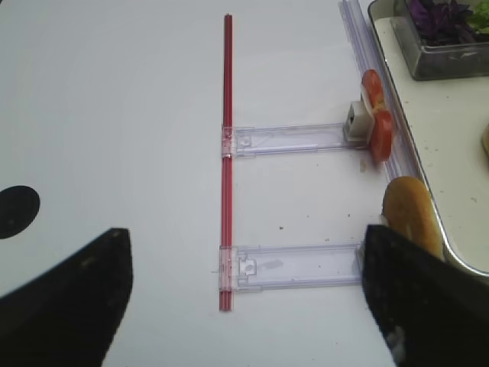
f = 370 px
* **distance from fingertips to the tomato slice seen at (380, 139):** 25.3 centimetres.
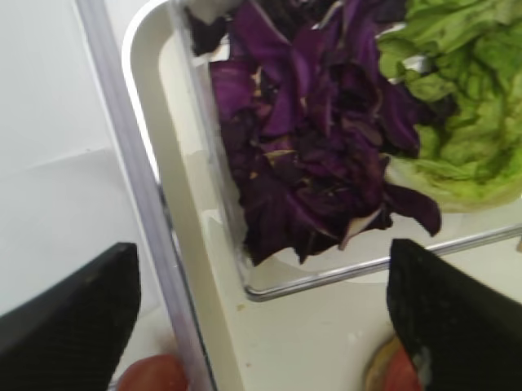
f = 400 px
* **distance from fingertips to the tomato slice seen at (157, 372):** 11.5 centimetres.
